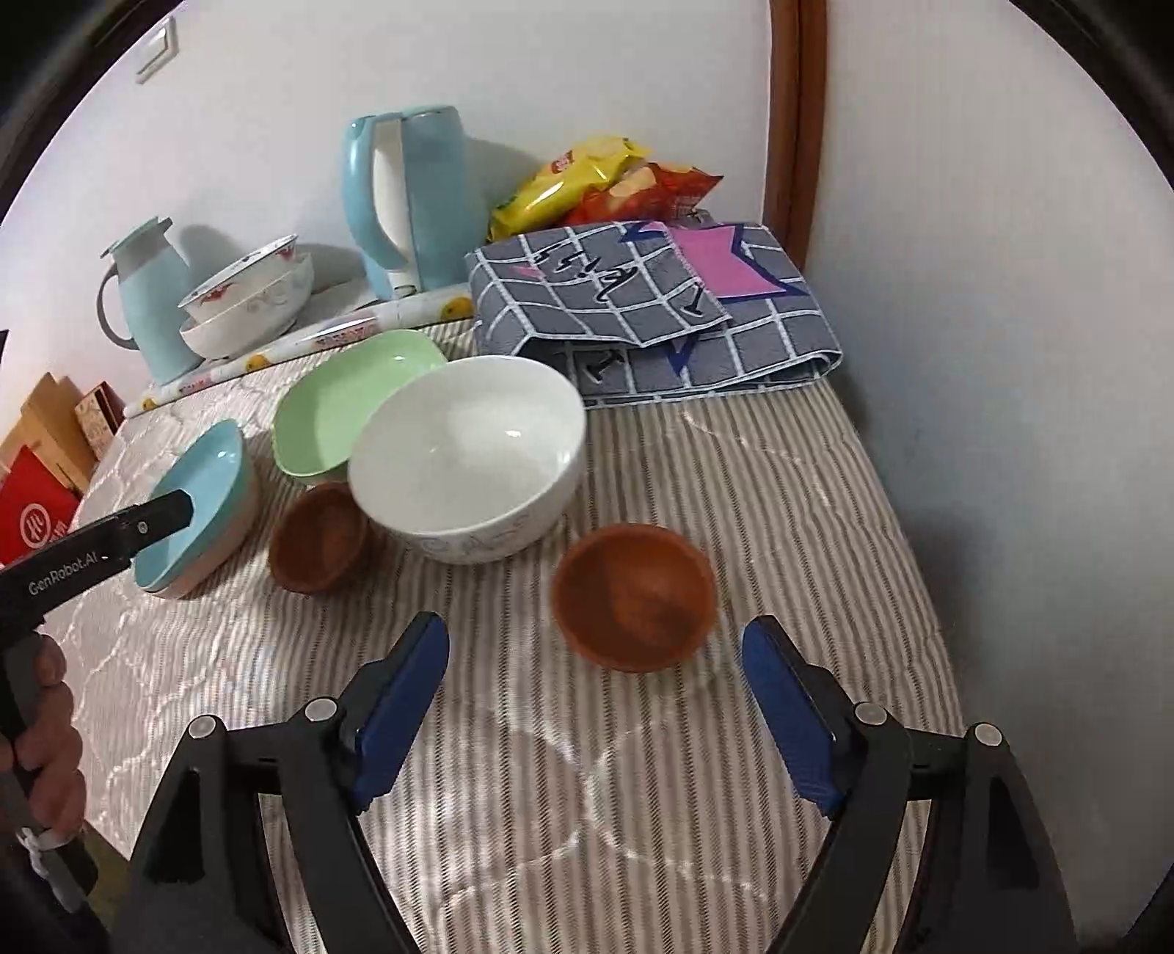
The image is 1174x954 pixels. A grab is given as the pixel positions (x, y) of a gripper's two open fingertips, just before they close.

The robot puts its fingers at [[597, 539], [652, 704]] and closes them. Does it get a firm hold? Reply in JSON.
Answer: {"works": false, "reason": "blocked"}

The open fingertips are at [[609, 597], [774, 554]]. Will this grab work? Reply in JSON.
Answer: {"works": false, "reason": "finger_hits_object"}

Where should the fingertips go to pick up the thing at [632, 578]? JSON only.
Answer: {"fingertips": [[544, 636], [722, 592]]}

